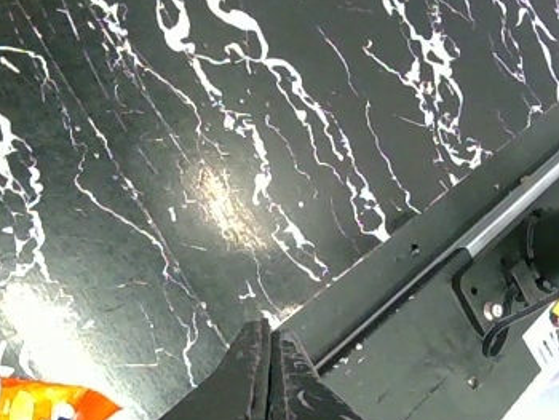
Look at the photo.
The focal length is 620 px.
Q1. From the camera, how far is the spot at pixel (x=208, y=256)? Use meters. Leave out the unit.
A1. 0.361

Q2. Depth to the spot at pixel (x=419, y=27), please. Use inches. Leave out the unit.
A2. 19.0

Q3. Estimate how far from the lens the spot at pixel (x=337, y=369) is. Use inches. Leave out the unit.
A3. 4.3

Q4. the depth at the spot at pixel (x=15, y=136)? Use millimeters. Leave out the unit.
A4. 322

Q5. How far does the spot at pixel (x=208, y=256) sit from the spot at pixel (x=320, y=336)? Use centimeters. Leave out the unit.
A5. 9.2

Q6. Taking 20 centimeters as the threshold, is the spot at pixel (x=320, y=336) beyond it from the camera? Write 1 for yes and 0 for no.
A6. 1

